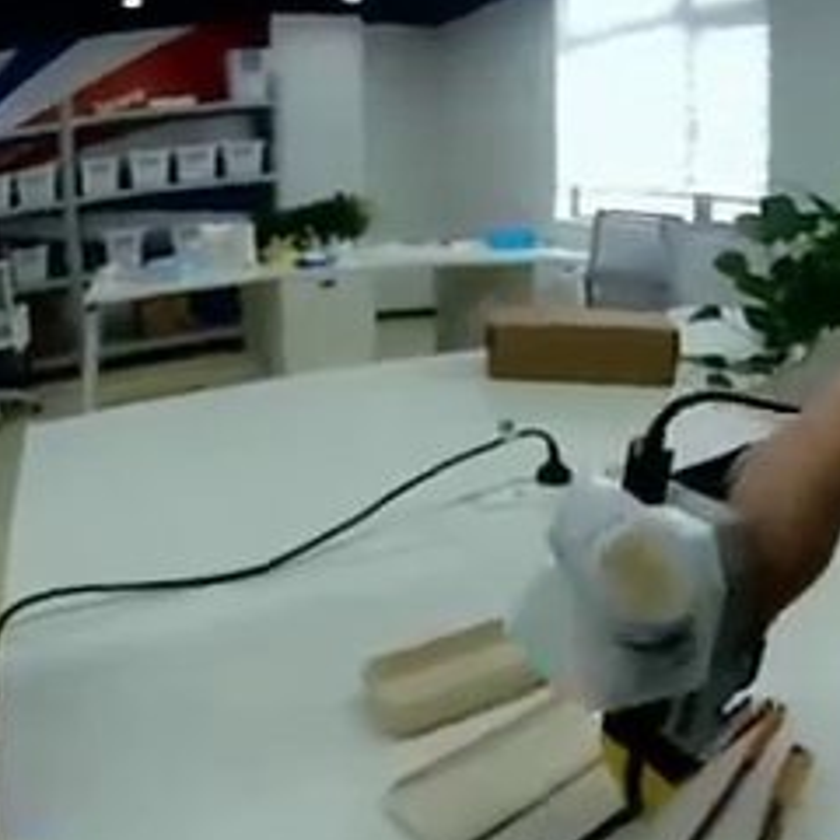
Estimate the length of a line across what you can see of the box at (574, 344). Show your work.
Physical size ≈ 29.8 cm
Opposite edges: (486, 340), (675, 350)
Size in the image = sqrt((675 - 486)^2 + (350 - 340)^2) = 189 px
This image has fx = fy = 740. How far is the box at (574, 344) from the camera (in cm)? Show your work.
Depth = focal length * physical size / size in the image = 740 * 29.8 / 189 = 116.7 cm
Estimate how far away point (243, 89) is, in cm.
461.3
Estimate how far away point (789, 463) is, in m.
0.248
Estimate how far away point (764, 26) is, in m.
2.651
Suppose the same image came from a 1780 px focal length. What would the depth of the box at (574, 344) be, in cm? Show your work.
Depth = focal length * physical size / size in the image = 1780 * 29.8 / 189 = 280.7 cm
